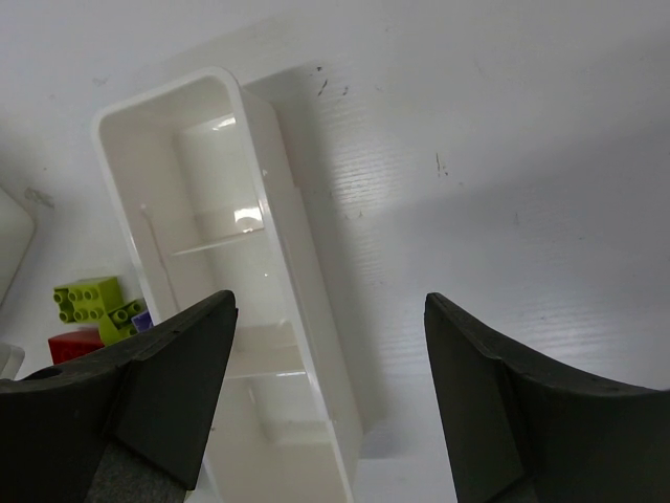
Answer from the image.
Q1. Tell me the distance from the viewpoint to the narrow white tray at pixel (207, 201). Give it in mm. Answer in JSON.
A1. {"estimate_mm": 287}

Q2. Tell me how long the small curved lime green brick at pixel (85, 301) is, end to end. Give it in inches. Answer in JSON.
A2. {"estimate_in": 2.1}

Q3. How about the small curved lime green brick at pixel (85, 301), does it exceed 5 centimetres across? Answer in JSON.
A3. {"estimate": false}

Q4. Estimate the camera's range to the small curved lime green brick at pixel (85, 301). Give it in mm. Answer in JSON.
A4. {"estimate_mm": 320}

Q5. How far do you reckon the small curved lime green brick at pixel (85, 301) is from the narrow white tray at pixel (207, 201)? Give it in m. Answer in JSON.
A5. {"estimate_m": 0.135}

